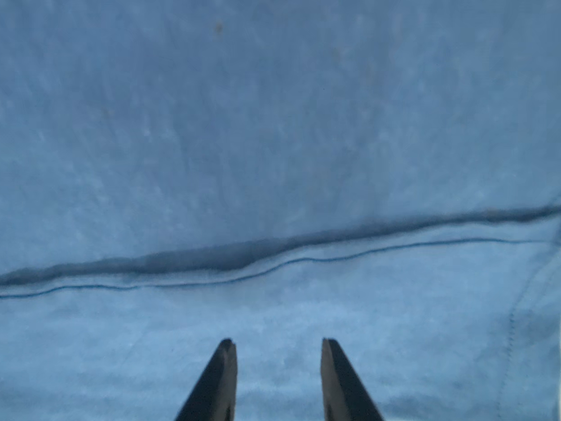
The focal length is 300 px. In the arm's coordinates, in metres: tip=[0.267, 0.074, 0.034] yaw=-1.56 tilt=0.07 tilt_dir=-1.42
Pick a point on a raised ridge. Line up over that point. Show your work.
Raised ridge: at (282, 246)
Where the gripper would land: (282, 298)
Error right in the picture ≈ -0.001 m
Error up in the picture ≈ 0.021 m
Picture right, in the arm's axes = (cos(yaw), sin(yaw)) = (cos(-1.56), sin(-1.56)) = (0.011, -1.000)
Picture up, in the arm's axes = (-sin(yaw), cos(yaw)) = (1.000, 0.011)
Move = error right × picture right + error up × picture up = -0.001 × (0.011, -1.000) + 0.021 × (1.000, 0.011) = (0.021, 0.001) m
Goal = tip + move = (0.267, 0.074) + (0.021, 0.001) = (0.288, 0.075) m
Length of the move = √(0.021² + 0.001²) = 0.021 m
Lined up before moving (within 0.02 m)? 0.021 ≥ 0.02, so no
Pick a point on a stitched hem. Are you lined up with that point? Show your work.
Stitched hem: at (511, 356)
Where the gripper would land: (282, 298)
Error right in the picture ≈ 0.103 m
Error up in the picture ≈ -0.037 m
Picture right, in the arm's axes = (cos(yaw), sin(yaw)) = (cos(-1.56), sin(-1.56)) = (0.011, -1.000)
Picture up, in the arm's axes = (-sin(yaw), cos(yaw)) = (1.000, 0.011)
Move = error right × picture right + error up × picture up = 0.103 × (0.011, -1.000) + (-0.037) × (1.000, 0.011) = (-0.036, -0.103) m
Goal = tip + move = (0.267, 0.074) + (-0.036, -0.103) = (0.231, -0.029) m
Length of the move = √((-0.036)² + (-0.103)²) = 0.109 m
Lined up (within 0.02 m)? 0.109 ≥ 0.02, so no
